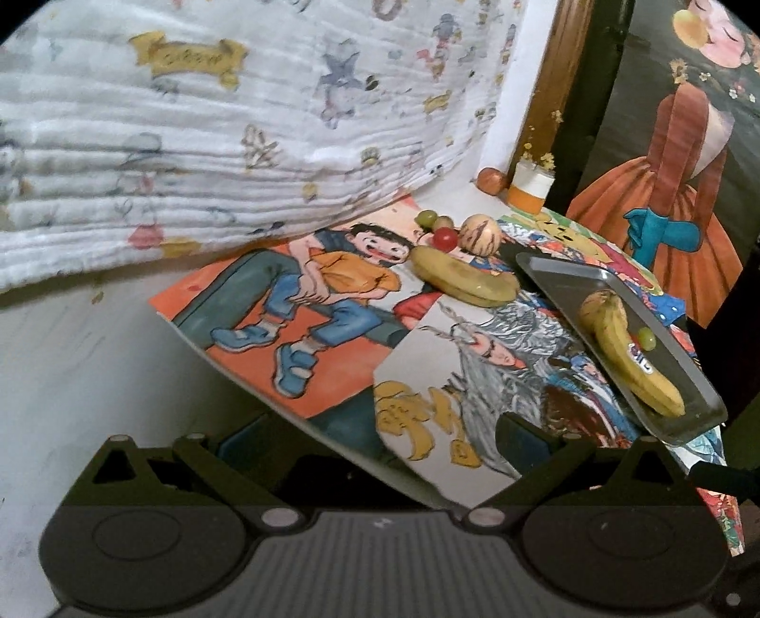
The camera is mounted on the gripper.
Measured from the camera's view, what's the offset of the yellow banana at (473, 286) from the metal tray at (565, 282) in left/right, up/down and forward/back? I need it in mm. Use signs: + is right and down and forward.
-163, +26, -125
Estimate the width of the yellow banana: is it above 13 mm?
yes
